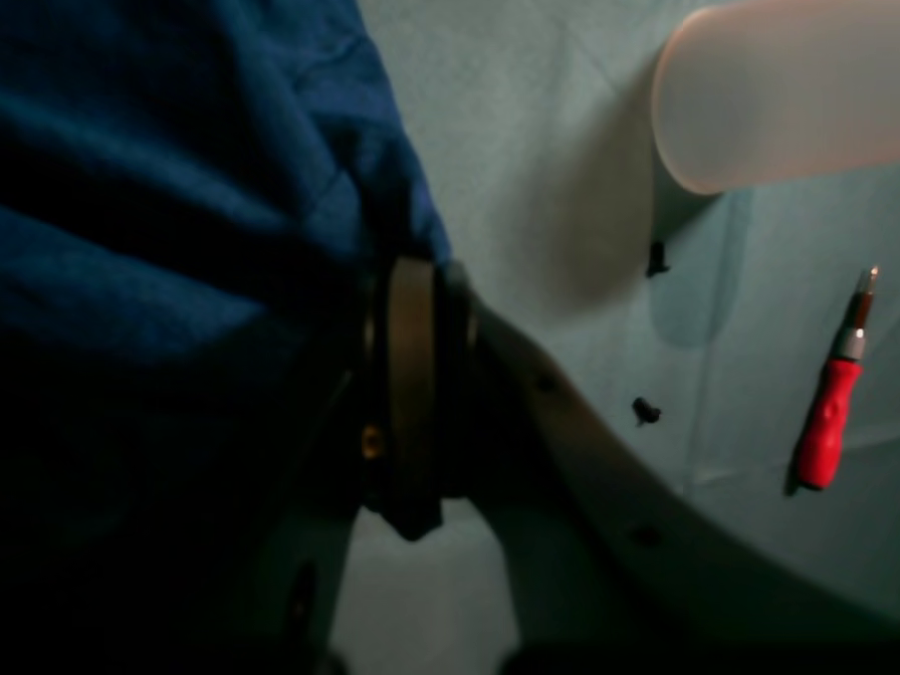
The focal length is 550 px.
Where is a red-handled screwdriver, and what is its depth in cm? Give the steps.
Location: (821, 440)
Edges: (811, 486), (863, 273)
Size in pixels = √((863 - 811)² + (486 - 273)²) = 219 px
Physical size ≈ 14.8 cm
Distance from the camera = focal length × physical size / size in pixels = 550 × 14.8 / 219 = 37.2 cm
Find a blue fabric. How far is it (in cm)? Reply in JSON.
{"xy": [101, 174], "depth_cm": 13.9}
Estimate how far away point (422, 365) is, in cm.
9.7
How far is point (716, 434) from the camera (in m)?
0.322
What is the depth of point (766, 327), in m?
0.329
